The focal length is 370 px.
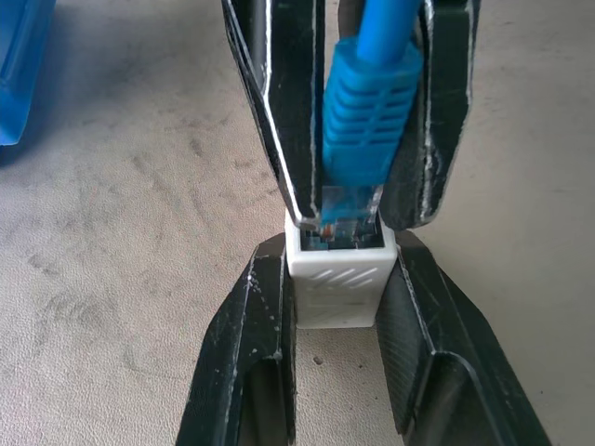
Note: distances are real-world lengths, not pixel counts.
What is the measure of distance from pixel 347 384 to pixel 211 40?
13.9 centimetres

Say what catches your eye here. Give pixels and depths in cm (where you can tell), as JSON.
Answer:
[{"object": "white coupler", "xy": [337, 280], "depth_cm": 8.4}, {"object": "blue cable", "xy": [367, 120]}]

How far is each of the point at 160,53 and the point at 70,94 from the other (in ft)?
0.124

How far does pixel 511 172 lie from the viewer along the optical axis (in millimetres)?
118

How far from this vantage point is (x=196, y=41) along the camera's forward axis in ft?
0.494

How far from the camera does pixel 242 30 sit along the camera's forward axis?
0.060 meters

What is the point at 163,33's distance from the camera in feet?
0.502

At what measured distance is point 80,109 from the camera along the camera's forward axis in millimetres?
133

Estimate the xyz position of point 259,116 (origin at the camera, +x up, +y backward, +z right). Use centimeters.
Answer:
(1.8, -6.1, -0.6)

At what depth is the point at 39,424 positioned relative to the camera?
0.083 metres

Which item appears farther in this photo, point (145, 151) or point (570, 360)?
point (145, 151)

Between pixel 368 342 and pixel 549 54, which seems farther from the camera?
pixel 549 54

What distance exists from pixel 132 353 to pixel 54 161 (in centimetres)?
7.3

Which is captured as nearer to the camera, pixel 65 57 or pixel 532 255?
pixel 532 255

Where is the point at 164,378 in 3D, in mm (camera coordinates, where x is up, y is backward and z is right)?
(-38, -88, -32)

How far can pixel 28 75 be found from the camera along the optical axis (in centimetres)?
10.2

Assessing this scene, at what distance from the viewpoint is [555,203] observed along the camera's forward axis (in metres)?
0.112

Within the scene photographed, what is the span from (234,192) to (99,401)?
0.065 meters
